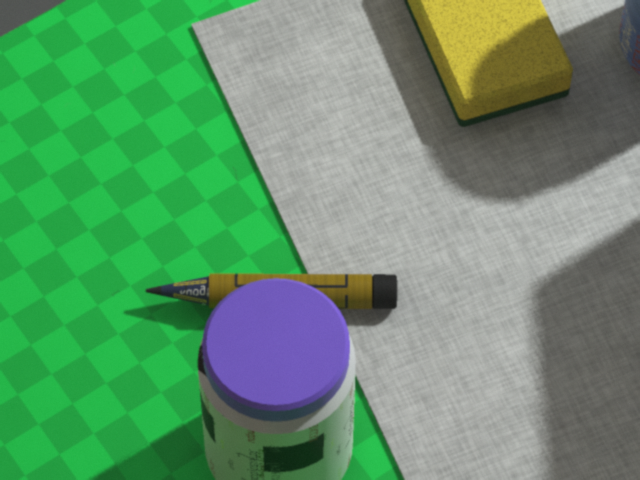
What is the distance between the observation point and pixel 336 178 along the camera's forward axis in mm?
1249

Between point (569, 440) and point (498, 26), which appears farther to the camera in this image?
point (498, 26)

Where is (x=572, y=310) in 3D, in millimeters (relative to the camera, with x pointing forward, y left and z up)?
(1213, -124, -35)

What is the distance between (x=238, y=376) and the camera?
42.21 inches

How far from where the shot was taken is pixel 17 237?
48.62 inches

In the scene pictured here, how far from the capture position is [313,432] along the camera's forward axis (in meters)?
1.089

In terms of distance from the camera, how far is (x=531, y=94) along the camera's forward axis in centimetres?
125.8

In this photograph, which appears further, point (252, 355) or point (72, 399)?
point (72, 399)

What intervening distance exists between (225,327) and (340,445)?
8.8 cm

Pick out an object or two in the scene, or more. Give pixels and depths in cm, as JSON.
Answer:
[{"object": "marker", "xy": [330, 284], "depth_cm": 120.0}]

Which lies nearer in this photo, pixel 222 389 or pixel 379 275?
pixel 222 389

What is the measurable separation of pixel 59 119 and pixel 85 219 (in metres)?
0.061

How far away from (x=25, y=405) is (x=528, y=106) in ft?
0.987

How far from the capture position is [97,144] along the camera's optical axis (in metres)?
1.261

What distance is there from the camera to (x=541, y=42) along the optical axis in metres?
1.260

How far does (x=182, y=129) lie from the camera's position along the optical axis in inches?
49.84

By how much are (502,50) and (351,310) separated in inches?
6.26

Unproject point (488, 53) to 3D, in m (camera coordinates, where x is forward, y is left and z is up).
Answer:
(1.256, -0.086, 0.095)
